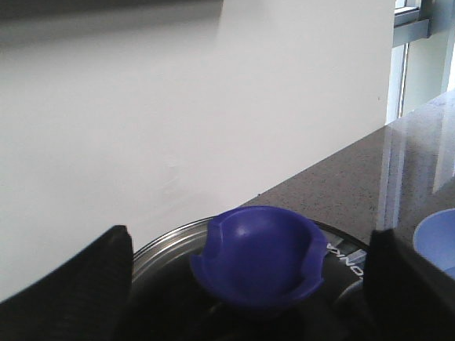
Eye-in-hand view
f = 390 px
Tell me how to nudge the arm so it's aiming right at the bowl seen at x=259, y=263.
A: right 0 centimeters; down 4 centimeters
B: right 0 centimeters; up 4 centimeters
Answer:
A
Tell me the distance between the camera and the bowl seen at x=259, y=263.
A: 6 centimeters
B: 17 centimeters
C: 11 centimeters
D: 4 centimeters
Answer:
B
